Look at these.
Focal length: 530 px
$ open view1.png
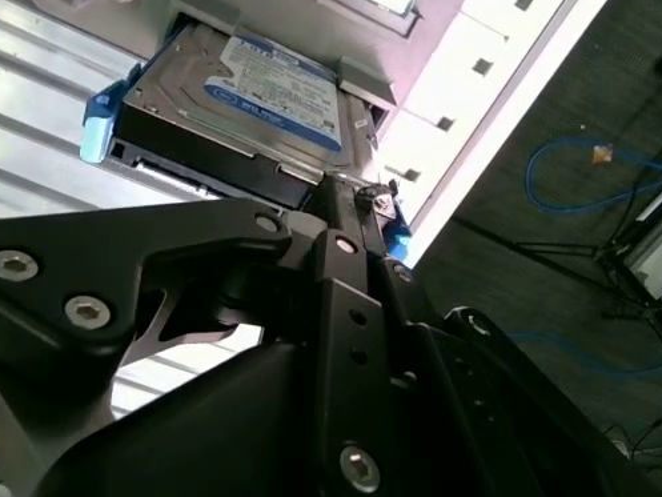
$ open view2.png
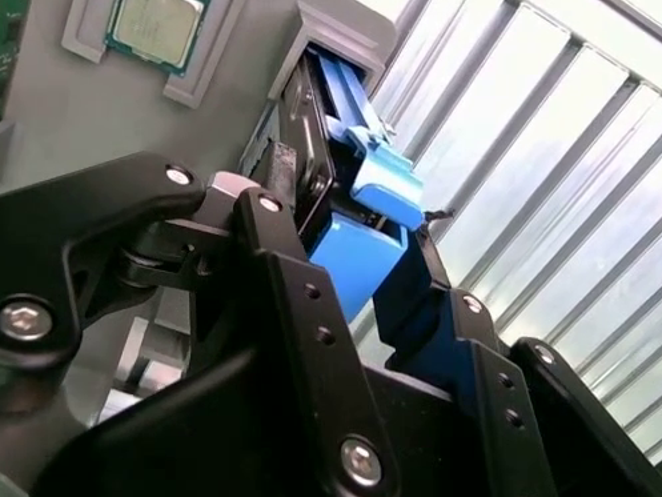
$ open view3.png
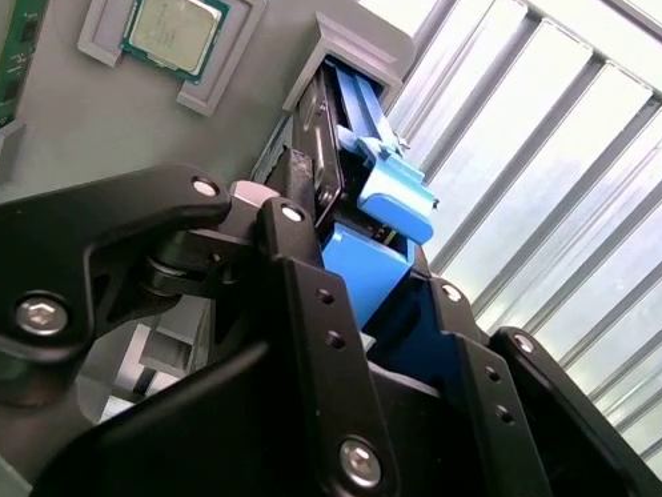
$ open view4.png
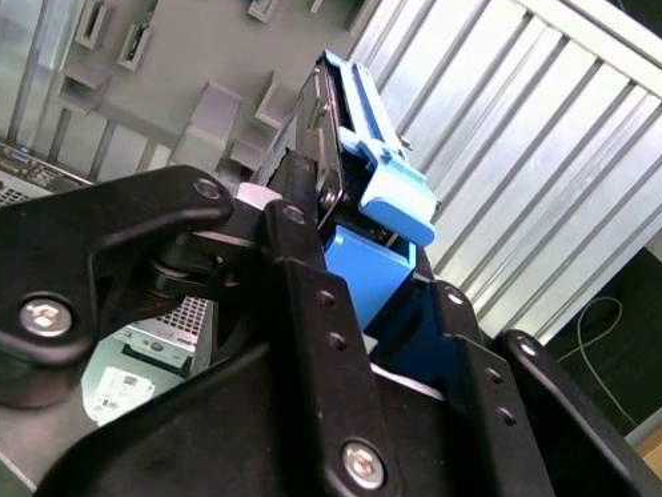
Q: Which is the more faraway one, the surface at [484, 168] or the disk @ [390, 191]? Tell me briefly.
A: Probably the surface at [484, 168].
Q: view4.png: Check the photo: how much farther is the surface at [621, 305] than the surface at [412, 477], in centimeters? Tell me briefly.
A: Something like 157.4 centimeters.
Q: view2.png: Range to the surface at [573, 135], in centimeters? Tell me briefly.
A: I'd estimate 28.7 centimeters.
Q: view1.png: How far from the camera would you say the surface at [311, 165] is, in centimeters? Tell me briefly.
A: Close to 18.8 centimeters.
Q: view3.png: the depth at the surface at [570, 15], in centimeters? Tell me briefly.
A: Looks like 24.5 centimeters.
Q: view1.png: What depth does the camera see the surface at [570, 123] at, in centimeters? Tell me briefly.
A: It's 122.2 centimeters away.
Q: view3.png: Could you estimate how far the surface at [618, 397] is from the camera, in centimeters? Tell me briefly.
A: About 37.3 centimeters from the camera.
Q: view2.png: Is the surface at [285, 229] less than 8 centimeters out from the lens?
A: no
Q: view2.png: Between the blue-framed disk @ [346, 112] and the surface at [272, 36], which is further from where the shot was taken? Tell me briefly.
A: My answer is the surface at [272, 36].
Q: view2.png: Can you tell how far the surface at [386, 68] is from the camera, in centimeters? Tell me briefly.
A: Estimated at 26.1 centimeters.
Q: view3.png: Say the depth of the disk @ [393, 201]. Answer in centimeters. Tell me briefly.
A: Roughly 13.0 centimeters.
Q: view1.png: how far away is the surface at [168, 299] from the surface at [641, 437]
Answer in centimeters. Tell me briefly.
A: About 216.0 centimeters.
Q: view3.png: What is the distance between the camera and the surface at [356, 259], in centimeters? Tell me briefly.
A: Depth: 12.6 centimeters.
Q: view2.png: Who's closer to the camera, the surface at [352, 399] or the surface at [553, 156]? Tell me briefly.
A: Pretty sure it's the surface at [352, 399].
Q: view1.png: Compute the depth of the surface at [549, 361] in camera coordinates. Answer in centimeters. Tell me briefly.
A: 162.6 centimeters from the camera.
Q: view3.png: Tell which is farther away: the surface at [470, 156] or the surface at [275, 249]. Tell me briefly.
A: The surface at [470, 156].
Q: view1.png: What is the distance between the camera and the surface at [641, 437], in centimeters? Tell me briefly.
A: 185.1 centimeters or so.
